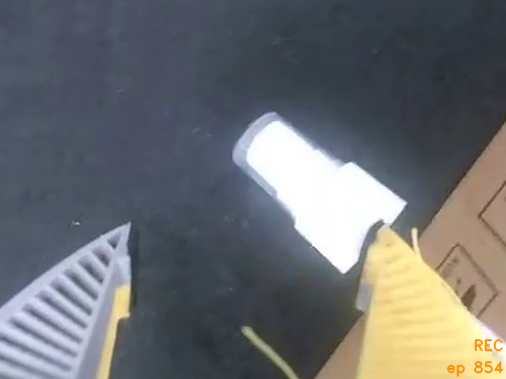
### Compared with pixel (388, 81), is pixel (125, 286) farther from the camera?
no

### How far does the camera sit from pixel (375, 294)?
4.4 in

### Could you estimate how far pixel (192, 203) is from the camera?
6.2 in

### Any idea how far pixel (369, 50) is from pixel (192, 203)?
2.4 in

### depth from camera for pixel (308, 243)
6.6 in

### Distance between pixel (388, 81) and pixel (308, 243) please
2.0 in

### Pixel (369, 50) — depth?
5.7 in

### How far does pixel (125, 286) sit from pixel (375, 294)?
1.9 in

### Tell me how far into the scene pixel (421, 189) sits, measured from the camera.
6.5 in

